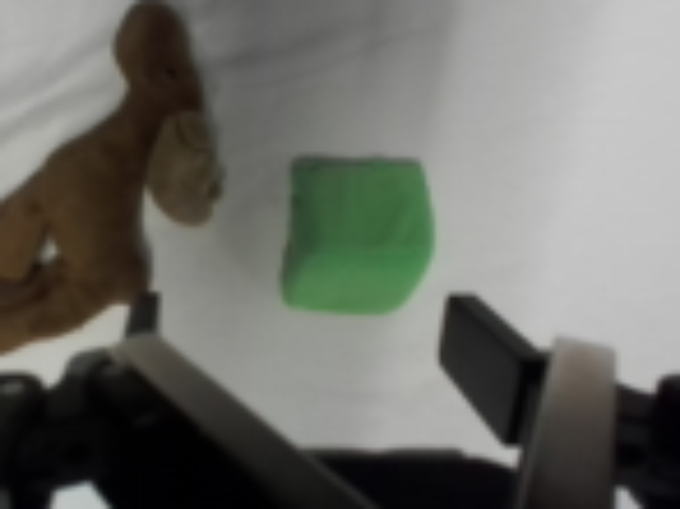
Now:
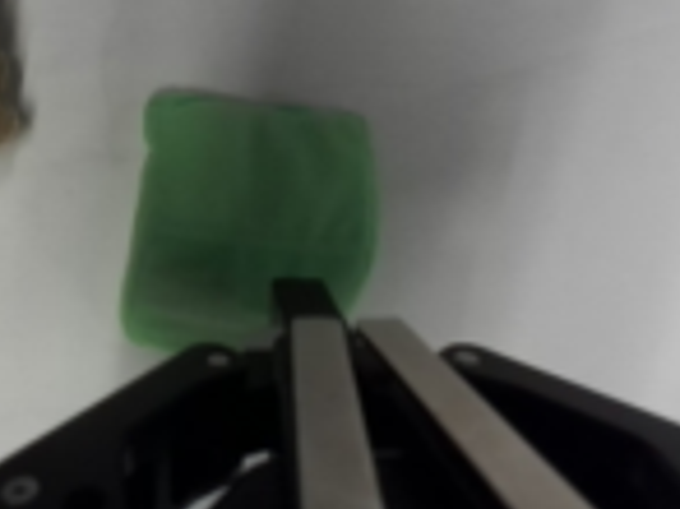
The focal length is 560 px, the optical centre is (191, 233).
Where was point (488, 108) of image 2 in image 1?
[497, 148]
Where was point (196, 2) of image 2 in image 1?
[316, 106]
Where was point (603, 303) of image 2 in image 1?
[579, 257]
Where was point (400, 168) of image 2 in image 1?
[444, 189]
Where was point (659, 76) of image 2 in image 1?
[605, 117]
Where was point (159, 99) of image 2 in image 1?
[299, 165]
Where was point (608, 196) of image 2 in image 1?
[577, 193]
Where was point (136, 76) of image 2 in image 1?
[282, 151]
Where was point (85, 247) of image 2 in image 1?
[257, 252]
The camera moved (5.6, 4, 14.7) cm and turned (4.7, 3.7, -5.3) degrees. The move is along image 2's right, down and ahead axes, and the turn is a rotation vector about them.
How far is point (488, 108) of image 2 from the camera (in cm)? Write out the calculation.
In image 1: (497, 148)
Lens distortion: small
With the camera's turn undone = (497, 148) rotated by (-4.7, -3.7, 5.3) degrees = (454, 222)
Shift in y = 222 − 108 = 114 px
Pixels from centre = 222 − 233 = -11 px
Depth = (focal length × move down − pixels from centre × move ahead) / shift = (560 × 4 − (-11) × 14.7) / 114 = (2240 − (-161.7)) / 114 = 2401.7 / 114 = 21.1 cm
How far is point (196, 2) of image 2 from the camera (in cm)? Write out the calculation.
In image 1: (316, 106)
Lens distortion: small
With the camera's turn undone = (316, 106) rotated by (-4.7, -3.7, 5.3) degrees = (286, 165)
Shift in y = 165 − 2 = 163 px
Pixels from centre = 165 − 233 = -68 px
Depth = (focal length × move down − pixels from centre × move ahead) / shift = (560 × 4 − (-68) × 14.7) / 163 = (2240 − (-999.6)) / 163 = 3239.6 / 163 = 19.9 cm
